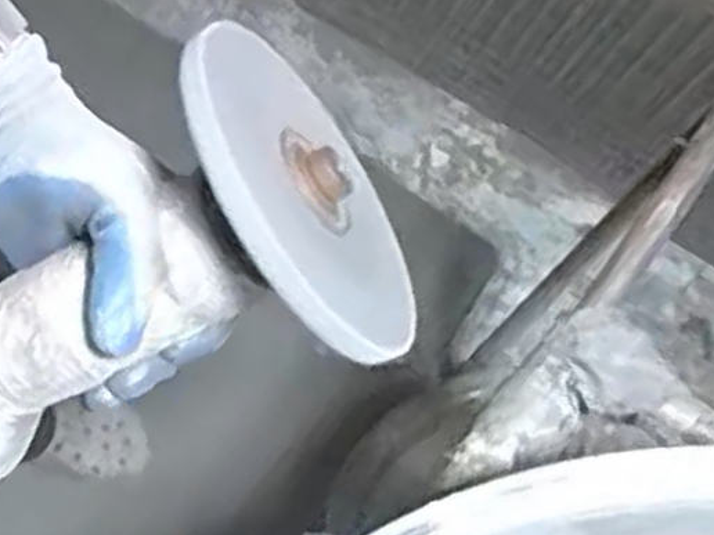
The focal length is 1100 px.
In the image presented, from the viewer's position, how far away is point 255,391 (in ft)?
4.160

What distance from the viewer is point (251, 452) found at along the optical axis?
124.5cm

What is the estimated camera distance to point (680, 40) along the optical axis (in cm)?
140.4

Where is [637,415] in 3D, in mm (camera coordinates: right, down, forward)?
(142, 76, 603)

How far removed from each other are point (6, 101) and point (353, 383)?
0.850 meters

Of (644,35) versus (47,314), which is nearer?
(47,314)

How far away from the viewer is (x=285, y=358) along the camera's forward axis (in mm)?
1284

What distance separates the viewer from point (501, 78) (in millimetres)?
1474

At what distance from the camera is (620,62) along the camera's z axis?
143.6 cm

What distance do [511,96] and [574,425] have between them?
0.926 m

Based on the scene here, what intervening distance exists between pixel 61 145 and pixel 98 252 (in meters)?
0.051

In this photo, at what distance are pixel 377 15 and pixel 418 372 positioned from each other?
50.7 cm

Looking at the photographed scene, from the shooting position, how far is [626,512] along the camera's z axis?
1.652 ft

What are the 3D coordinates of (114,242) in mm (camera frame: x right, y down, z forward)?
(-95, -10, 421)

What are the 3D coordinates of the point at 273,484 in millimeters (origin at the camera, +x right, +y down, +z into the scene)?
(-96, 241, 1230)

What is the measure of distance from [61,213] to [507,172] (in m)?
1.032

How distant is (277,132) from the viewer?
1.440 ft

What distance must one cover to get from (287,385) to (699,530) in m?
0.807

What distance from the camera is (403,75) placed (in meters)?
1.462
